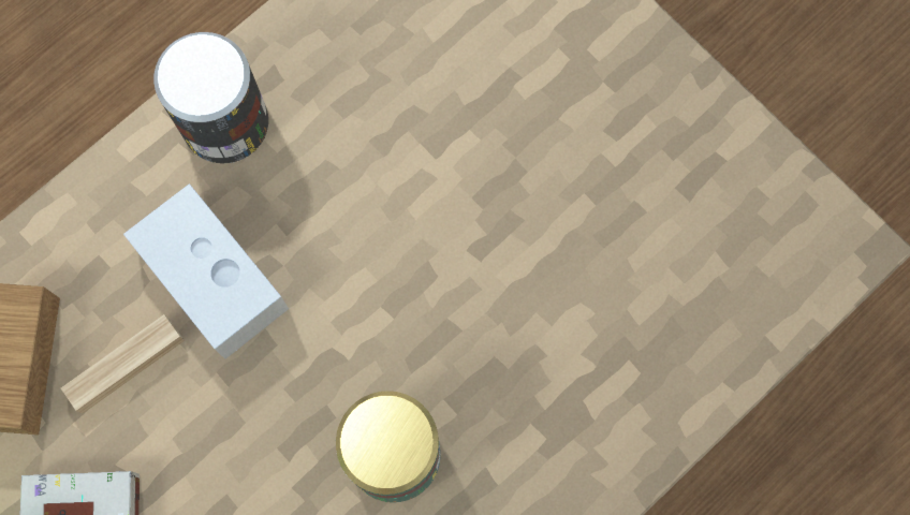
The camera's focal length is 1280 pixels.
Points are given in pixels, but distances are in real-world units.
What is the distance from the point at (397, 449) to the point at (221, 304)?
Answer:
about 19.5 cm
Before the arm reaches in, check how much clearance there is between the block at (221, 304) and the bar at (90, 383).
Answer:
about 1.5 cm
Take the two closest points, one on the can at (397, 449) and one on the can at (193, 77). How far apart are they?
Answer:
about 24.2 cm
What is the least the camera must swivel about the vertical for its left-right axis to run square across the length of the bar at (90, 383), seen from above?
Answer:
about 53°
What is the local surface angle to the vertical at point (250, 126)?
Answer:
about 0°
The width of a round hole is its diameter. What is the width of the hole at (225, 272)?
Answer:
about 2.3 cm
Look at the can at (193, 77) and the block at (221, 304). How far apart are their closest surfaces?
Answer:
about 3.3 cm
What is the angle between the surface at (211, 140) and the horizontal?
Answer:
about 90°
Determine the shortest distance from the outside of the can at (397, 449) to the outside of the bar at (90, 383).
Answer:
about 15.9 cm
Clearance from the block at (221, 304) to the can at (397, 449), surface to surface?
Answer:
about 11.1 cm
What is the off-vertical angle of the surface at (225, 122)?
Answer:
about 0°
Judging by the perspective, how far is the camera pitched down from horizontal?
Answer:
about 76°
